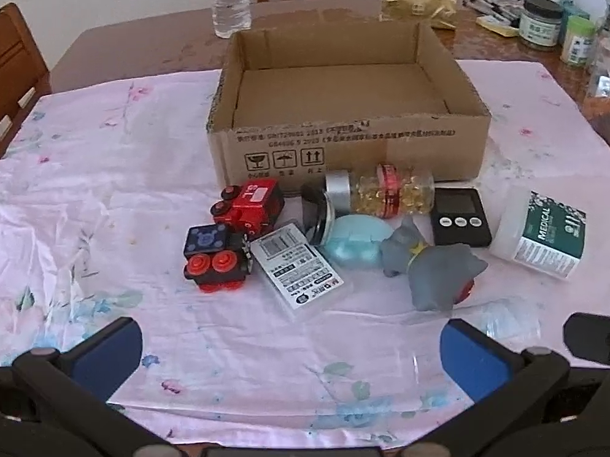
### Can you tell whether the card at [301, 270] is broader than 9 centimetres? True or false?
false

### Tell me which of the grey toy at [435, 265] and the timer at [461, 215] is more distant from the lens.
The timer is more distant.

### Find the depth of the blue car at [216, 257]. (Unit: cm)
It's roughly 34 centimetres from the lens.

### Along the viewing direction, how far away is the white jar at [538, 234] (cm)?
32 centimetres.

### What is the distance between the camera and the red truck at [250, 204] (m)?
The red truck at [250, 204] sits about 0.37 metres away.

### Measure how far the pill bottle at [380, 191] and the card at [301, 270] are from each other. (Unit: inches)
Estimated: 4 inches.

